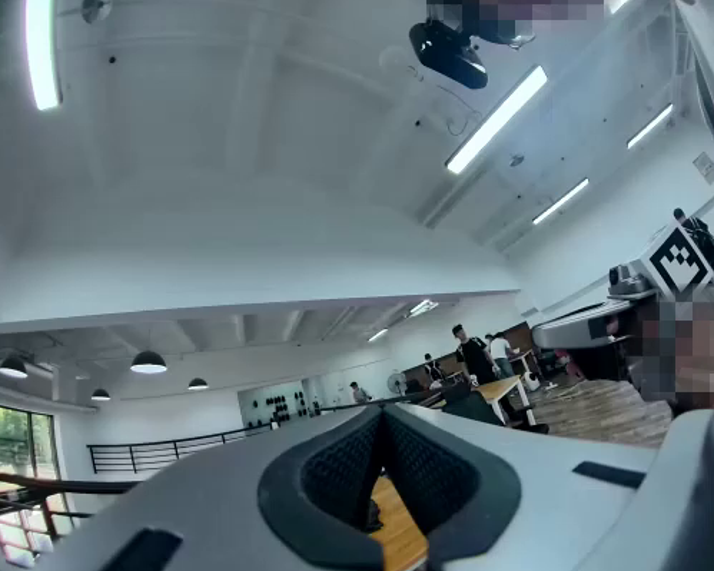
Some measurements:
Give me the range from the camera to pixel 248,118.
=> Pixel 248,118 has a depth from the camera of 1.722 m.
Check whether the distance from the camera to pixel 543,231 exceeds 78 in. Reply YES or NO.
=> YES
